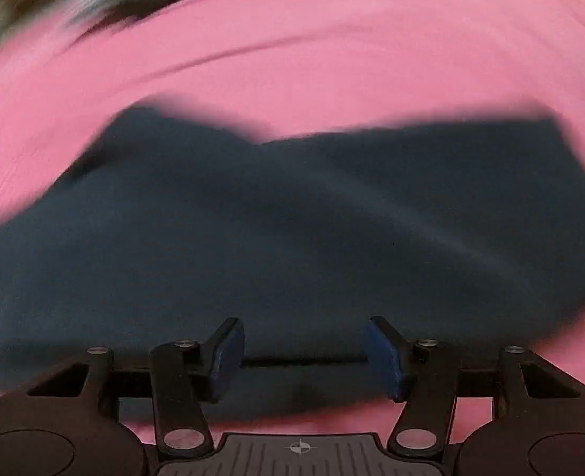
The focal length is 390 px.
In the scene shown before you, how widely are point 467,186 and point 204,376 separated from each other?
244 mm

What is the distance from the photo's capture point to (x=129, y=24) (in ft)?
2.576

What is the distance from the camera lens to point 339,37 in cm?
49.4

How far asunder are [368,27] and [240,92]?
8.48 inches

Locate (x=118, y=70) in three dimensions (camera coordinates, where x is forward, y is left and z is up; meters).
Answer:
(0.602, 0.303, 0.288)

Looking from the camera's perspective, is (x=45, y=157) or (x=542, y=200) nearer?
(x=542, y=200)

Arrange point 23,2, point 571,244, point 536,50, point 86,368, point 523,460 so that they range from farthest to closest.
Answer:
point 23,2 → point 536,50 → point 571,244 → point 86,368 → point 523,460

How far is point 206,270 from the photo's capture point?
0.268 m

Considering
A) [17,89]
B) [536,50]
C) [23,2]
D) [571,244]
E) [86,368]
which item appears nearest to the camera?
[86,368]

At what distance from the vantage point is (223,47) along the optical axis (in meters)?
0.546

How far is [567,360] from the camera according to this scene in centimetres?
18.9

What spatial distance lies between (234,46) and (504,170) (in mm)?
436

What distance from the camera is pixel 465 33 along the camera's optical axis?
0.449 meters

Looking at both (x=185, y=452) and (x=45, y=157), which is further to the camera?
(x=45, y=157)

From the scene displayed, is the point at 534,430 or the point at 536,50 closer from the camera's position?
the point at 534,430

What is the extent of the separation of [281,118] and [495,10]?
40.9 cm

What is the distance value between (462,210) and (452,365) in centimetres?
19.7

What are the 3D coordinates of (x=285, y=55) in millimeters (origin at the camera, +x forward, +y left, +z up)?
(489, 9, 241)

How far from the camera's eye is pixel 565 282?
0.212 meters

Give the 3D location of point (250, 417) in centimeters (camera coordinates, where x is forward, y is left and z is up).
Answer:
(18.0, 2.1, -8.8)

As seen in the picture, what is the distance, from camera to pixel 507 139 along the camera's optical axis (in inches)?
11.45

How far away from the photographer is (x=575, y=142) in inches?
11.65

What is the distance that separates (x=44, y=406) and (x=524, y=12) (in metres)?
0.701
